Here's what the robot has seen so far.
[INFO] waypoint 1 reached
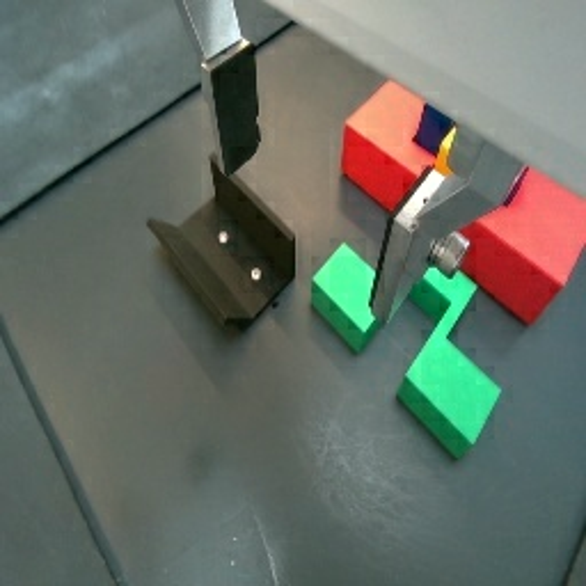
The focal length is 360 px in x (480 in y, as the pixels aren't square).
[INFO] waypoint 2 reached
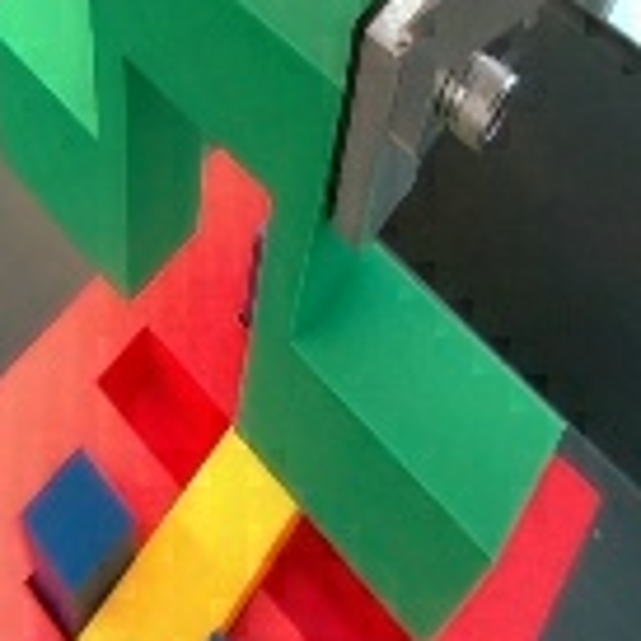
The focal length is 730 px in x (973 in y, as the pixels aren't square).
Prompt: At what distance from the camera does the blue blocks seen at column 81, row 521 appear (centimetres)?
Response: 25.5

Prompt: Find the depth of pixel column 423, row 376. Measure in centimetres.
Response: 16.6

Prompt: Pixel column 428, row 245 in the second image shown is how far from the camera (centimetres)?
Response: 45.4

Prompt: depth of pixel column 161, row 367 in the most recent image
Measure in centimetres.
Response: 36.4

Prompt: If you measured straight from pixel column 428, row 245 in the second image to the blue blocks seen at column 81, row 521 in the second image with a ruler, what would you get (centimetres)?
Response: 26.3

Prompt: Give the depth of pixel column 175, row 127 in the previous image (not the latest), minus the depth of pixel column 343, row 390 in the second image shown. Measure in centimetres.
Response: 30.1

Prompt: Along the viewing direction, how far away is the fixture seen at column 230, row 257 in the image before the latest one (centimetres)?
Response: 36.3

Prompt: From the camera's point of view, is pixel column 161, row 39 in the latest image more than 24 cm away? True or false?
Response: False

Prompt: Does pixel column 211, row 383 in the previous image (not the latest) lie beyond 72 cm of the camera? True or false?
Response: False

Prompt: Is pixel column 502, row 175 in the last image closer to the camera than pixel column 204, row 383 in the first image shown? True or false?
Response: False

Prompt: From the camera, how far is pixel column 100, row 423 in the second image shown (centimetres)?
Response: 32.7

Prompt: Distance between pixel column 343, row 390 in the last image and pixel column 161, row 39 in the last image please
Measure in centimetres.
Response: 6.7

